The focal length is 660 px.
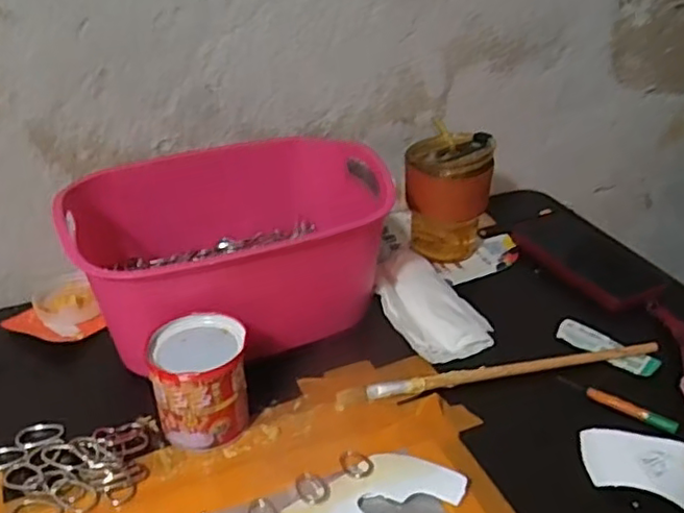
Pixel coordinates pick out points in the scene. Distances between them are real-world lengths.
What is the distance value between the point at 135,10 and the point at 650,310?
1.714ft

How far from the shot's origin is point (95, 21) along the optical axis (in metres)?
0.547

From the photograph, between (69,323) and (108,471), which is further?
(69,323)

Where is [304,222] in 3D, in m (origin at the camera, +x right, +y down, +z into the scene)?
(-0.038, -0.035, 0.679)

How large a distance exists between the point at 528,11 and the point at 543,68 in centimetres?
6.3

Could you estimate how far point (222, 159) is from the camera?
24.80 inches

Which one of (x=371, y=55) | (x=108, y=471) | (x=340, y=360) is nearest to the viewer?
(x=108, y=471)

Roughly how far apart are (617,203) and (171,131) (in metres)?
0.557

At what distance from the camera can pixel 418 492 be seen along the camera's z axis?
0.442 m

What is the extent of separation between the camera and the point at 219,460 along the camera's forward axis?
46.9 cm

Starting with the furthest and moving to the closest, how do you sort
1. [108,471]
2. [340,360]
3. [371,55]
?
1. [371,55]
2. [340,360]
3. [108,471]

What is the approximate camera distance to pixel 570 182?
2.661 feet

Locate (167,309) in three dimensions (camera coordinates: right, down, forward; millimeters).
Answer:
(-136, 41, 515)

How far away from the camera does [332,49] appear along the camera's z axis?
632 millimetres

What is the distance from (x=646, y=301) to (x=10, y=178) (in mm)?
586

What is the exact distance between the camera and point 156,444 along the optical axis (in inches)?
19.08

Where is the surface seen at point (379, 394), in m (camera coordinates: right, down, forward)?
(0.029, 0.108, 0.518)

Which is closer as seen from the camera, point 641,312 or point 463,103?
point 641,312

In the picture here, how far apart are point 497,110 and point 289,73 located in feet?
0.781

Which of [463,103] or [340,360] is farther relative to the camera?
[463,103]

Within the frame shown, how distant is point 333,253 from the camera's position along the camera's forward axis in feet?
1.780

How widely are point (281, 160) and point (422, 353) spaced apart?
0.236 m

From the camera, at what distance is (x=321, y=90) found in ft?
2.129
